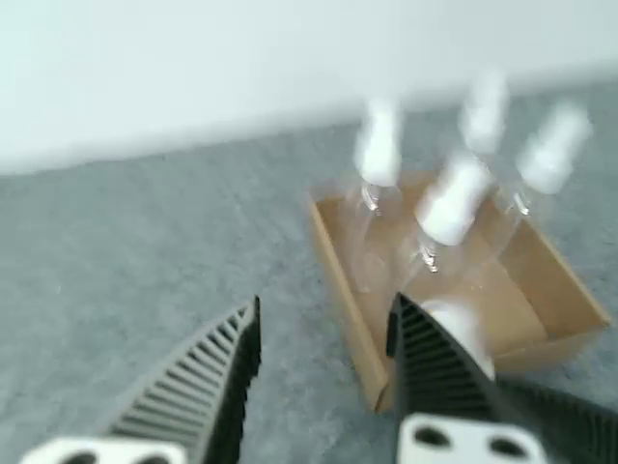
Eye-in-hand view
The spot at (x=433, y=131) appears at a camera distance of 45.2 centimeters.
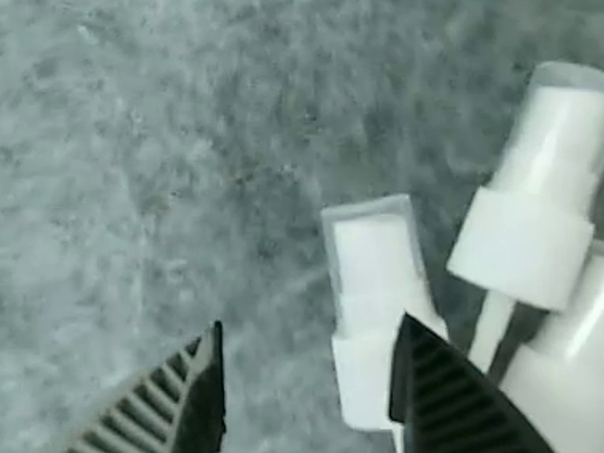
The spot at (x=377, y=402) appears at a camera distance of 13.6 centimeters.
